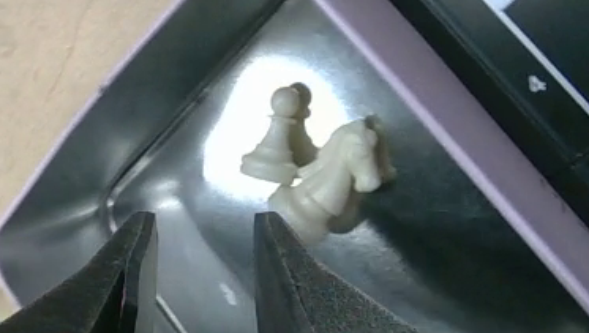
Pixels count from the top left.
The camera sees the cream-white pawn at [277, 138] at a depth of 179 mm.
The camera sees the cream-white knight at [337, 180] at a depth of 169 mm.
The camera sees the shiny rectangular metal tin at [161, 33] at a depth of 140 mm.
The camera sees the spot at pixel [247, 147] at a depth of 188 mm.
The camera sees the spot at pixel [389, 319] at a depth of 91 mm.
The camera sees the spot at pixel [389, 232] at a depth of 176 mm.
